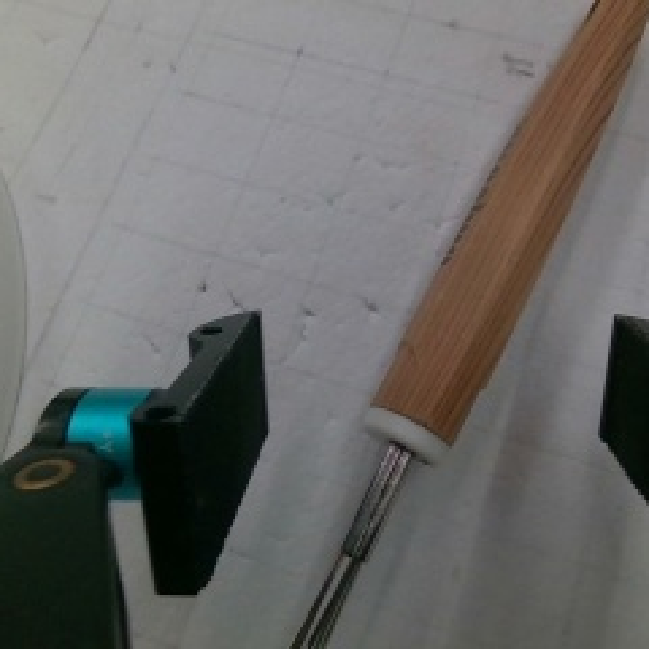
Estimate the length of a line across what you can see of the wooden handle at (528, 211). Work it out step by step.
Real size ≈ 1.6 cm
Opposite edges: (486, 190), (558, 226)
Size in the image = √((558 − 486)² + (226 − 190)²) = 80 px
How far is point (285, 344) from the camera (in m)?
0.130
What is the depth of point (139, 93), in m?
0.150
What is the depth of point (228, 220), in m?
0.139
